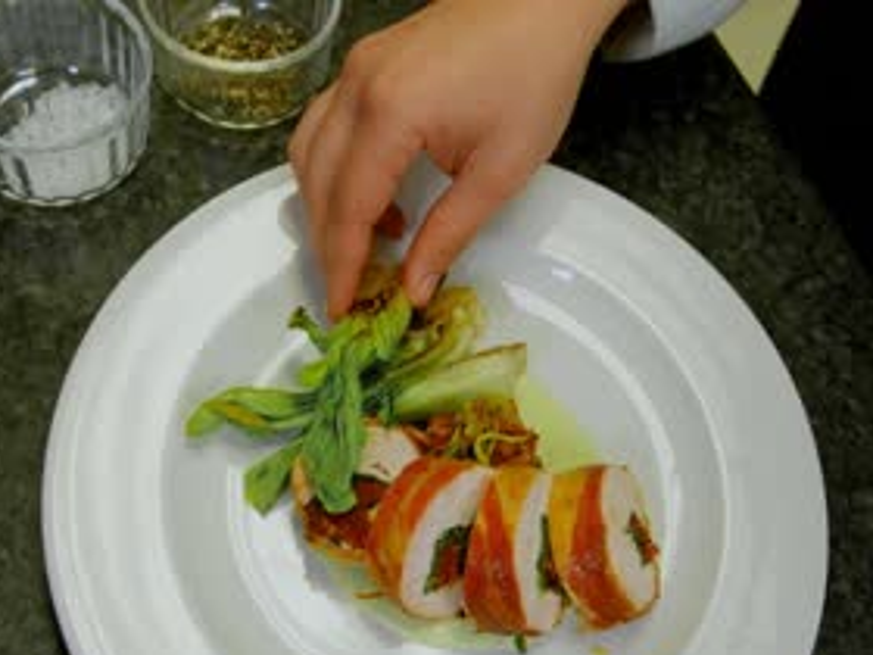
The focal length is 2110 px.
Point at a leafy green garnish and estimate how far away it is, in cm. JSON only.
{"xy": [363, 385], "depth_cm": 79.5}
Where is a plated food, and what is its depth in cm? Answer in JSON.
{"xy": [444, 472], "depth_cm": 76.5}
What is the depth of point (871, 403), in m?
0.839
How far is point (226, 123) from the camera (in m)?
0.847
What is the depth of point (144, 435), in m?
0.760
